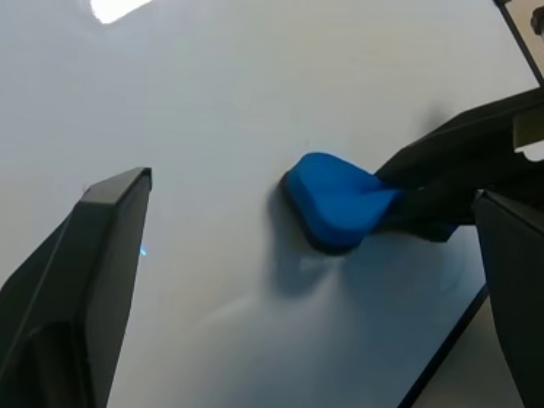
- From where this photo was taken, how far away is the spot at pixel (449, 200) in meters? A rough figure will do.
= 0.21
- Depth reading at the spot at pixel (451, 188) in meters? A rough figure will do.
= 0.21
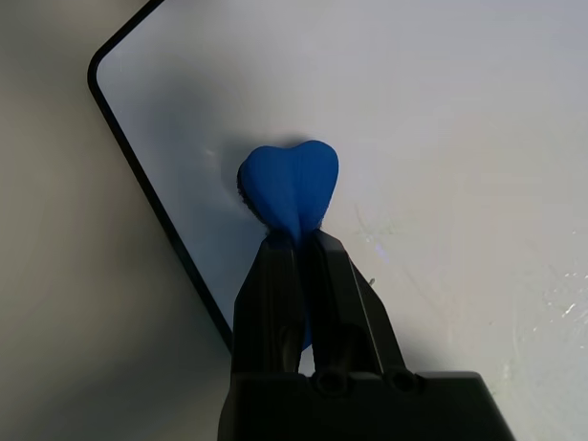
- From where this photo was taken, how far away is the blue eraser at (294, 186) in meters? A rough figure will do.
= 0.13
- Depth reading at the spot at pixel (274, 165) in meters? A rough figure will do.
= 0.14
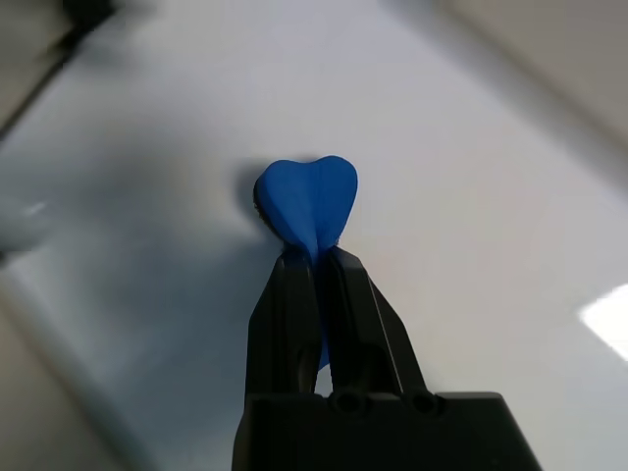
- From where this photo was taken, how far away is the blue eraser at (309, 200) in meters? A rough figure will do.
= 0.14
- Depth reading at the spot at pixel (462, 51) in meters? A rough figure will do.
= 0.17
